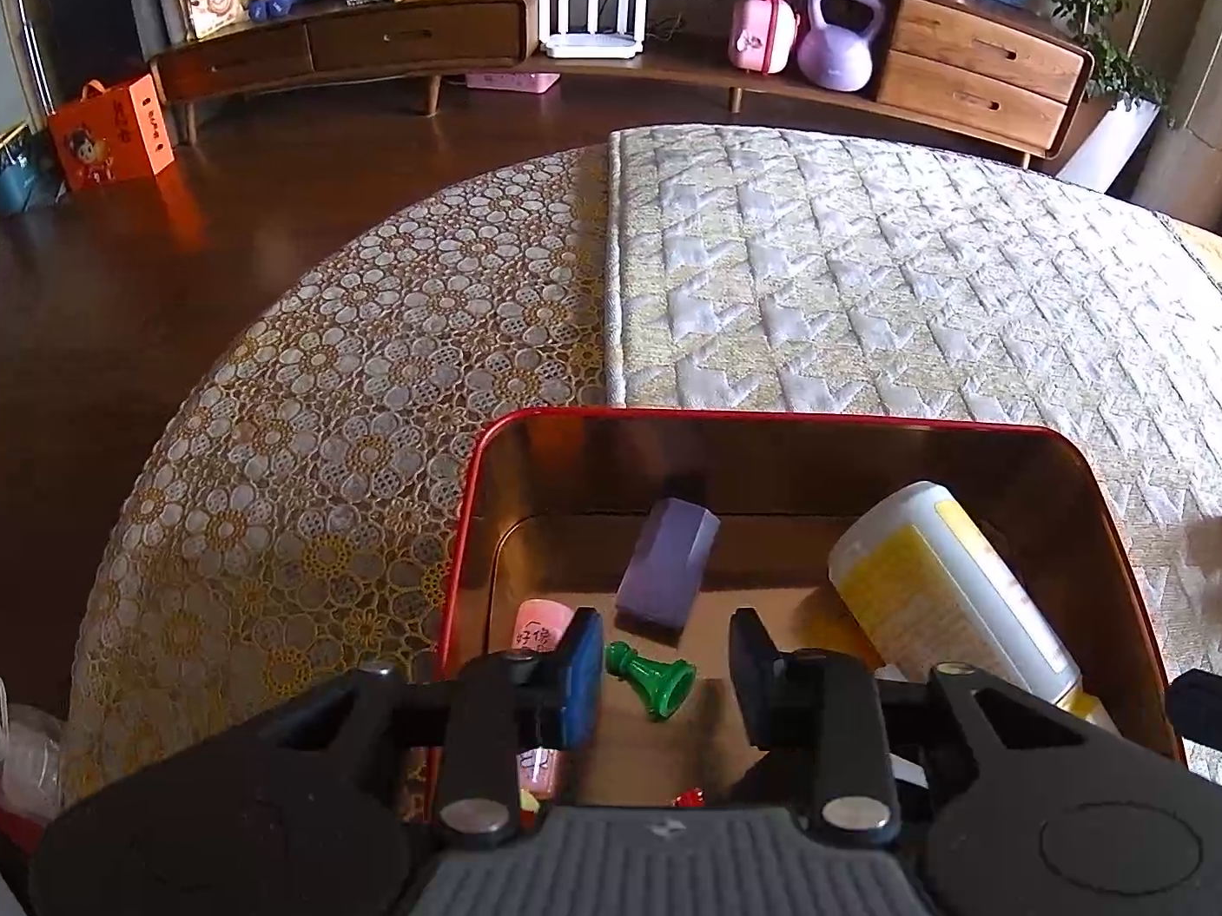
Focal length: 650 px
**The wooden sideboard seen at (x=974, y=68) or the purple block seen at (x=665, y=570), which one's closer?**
The purple block

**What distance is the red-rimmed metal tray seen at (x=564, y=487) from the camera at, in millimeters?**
194 mm

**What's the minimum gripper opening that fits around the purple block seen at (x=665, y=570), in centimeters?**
2.1 cm

